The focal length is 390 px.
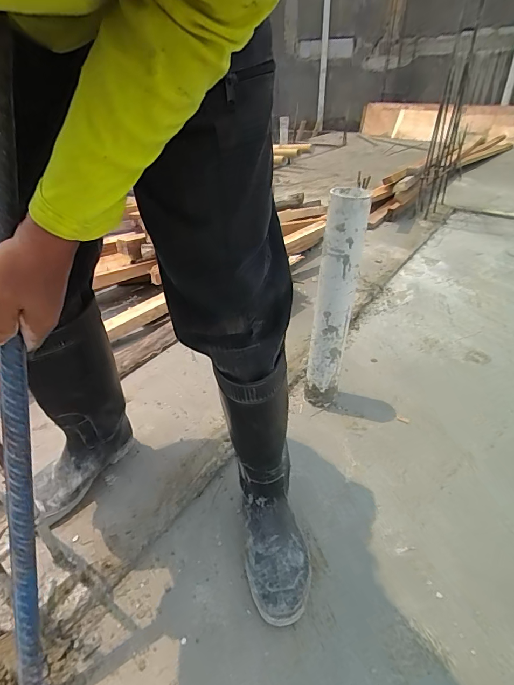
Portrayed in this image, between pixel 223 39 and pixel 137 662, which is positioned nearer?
pixel 223 39

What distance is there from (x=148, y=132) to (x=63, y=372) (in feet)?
1.349

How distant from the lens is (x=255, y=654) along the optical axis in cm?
53.1

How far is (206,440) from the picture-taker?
81.3 centimetres

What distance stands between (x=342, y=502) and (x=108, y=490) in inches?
16.93

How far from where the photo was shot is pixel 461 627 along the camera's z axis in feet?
1.810

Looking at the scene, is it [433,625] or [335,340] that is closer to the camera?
[433,625]

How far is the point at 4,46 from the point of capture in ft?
1.003

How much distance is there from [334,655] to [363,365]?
683mm

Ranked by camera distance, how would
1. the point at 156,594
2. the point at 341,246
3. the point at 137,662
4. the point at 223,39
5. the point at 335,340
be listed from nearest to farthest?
1. the point at 223,39
2. the point at 137,662
3. the point at 156,594
4. the point at 341,246
5. the point at 335,340

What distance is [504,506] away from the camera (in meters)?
0.716

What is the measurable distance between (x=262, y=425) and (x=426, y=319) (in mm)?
963

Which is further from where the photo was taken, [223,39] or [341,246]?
[341,246]

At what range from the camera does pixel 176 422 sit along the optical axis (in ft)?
2.831

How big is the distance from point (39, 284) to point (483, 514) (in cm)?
79.1

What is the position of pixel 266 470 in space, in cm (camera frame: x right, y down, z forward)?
(1.3, 17.9, 54.3)

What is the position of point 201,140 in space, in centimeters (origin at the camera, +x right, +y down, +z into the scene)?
(-5.2, -18.8, 36.3)

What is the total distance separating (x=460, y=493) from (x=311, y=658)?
1.303 feet

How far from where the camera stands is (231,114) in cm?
36.1

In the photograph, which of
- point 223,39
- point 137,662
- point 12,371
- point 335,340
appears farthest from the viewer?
point 335,340

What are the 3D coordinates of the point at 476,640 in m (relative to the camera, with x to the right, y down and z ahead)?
(0.302, 0.411, 0.538)

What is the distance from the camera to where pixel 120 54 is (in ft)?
0.897

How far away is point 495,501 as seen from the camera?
0.722 metres
